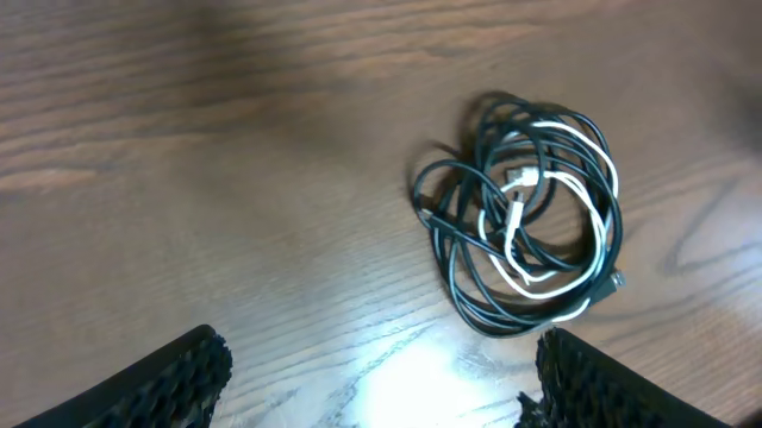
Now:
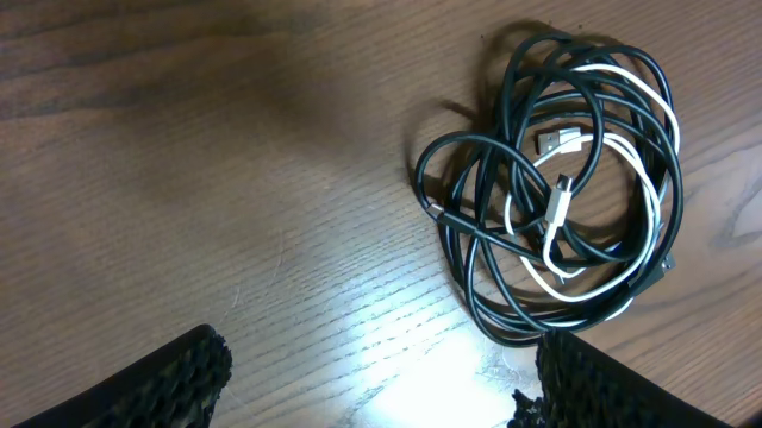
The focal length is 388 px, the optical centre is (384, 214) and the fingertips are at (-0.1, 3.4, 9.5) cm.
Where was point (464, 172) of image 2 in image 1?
[449, 193]
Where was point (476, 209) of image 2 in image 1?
[457, 218]
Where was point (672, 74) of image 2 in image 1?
[611, 134]
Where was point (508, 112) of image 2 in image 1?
[480, 148]
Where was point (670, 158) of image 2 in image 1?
[607, 192]
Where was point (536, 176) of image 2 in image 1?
[499, 194]
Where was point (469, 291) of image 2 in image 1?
[451, 285]
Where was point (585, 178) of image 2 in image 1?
[537, 197]
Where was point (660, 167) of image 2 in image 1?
[604, 202]
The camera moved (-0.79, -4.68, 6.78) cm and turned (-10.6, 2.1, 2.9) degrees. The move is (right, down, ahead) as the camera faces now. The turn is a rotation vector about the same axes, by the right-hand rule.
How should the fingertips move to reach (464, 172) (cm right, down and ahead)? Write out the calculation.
Same point in image 1: (449, 193)
Lens distortion: small
With the camera's turn undone = (449, 193) rotated by (10.6, -2.1, -2.9) degrees = (433, 117)
Disparity in y = 117 - 172 = -55 px
Pixels from centre = 117 - 214 = -97 px
Depth = (focal length * move down - pixels from centre * move ahead) / disparity = (388 * (-4.68) - (-97) * 6.78) / (-55) = (-1815.84 - (-657.66)) / (-55) = -1158.18 / (-55) = 21.1 cm
Right of the camera = (x - centre x) * depth / focal length = (464 - 384) * 21.1 / 388 = 4.4 cm
Down from the camera = (y - centre y) * depth / focal length = (172 - 214) * 21.1 / 388 = -2.3 cm
Offset = (right, down, depth) - fingertips = (4.4, -2.3, 21.1) - (-0.1, 3.4, 9.5) = (4.5, -5.7, 11.6) cm
Would closing now pinch that exact spot? no
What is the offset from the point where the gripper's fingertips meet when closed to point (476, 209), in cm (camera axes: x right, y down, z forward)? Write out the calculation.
Same point in image 1: (457, 218)
Lens distortion: small
With the camera's turn undone = (457, 218) rotated by (10.6, -2.1, -2.9) degrees = (442, 142)
Disparity in y = 142 - 209 = -67 px
Pixels from centre = 142 - 214 = -72 px
Depth = (focal length * move down - pixels from centre * move ahead) / disparity = (388 * (-4.68) - (-72) * 6.78) / (-67) = (-1815.84 - (-488.16)) / (-67) = -1327.68 / (-67) = 19.8 cm
Right of the camera = (x - centre x) * depth / focal length = (476 - 384) * 19.8 / 388 = 4.7 cm
Down from the camera = (y - centre y) * depth / focal length = (209 - 214) * 19.8 / 388 = -0.3 cm
Offset = (right, down, depth) - fingertips = (4.7, -0.3, 19.8) - (-0.1, 3.4, 9.5) = (4.8, -3.7, 10.3) cm
Would closing now pinch that exact spot? no
